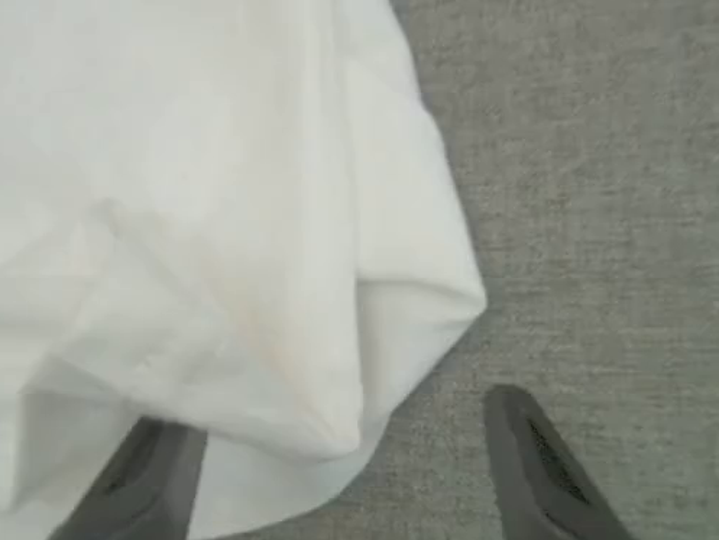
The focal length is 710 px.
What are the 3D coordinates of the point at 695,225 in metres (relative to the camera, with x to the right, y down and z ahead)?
(0.045, -0.006, 0.098)

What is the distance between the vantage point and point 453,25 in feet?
0.379

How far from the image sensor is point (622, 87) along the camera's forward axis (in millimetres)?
104

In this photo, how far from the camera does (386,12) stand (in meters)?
0.121

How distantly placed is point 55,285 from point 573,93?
89mm

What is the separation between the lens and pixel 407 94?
116 millimetres

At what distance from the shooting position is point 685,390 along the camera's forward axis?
3.72 inches

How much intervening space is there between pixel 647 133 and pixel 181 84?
0.250ft

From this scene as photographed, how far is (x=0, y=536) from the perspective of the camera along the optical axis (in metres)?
0.128

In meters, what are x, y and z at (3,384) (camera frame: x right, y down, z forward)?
(-0.064, 0.020, 0.123)

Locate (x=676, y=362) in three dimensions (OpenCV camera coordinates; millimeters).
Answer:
(42, 12, 96)

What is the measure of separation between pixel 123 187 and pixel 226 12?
0.035 metres

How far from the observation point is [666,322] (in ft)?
0.318

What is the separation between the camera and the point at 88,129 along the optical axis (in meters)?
0.129

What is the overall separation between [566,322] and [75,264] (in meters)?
0.081

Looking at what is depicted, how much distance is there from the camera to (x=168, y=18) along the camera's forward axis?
13.0 cm

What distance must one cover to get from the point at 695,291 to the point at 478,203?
32 mm
